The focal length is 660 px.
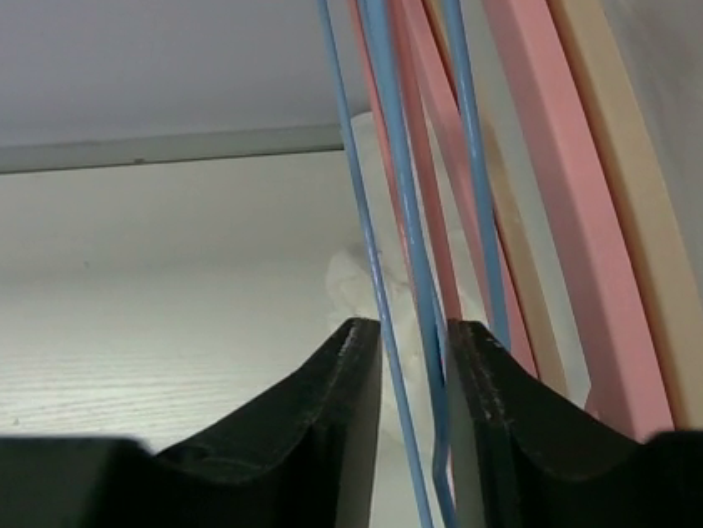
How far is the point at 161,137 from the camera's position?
617mm

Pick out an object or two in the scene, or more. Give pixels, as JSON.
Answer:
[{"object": "pink hangers", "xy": [551, 177]}]

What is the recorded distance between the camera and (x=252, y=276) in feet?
1.839

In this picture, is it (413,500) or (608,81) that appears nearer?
(608,81)

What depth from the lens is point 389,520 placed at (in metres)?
0.489

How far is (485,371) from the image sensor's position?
104 mm

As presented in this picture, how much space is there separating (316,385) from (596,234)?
5.1 cm

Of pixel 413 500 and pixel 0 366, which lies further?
pixel 0 366

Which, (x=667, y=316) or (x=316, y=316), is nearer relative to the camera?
(x=667, y=316)

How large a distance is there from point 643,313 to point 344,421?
0.053 m

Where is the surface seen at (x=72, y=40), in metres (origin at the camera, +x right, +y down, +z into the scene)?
(-0.205, -0.165, 0.499)

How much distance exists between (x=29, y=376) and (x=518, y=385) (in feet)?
1.736

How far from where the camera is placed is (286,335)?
0.542 metres

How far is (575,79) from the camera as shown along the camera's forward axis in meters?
0.111

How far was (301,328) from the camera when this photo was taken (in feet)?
1.782

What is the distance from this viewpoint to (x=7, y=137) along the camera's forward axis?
0.612 meters

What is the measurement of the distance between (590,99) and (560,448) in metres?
0.063

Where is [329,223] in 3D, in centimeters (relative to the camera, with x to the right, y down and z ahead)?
(-1.8, -3.6, 57.4)
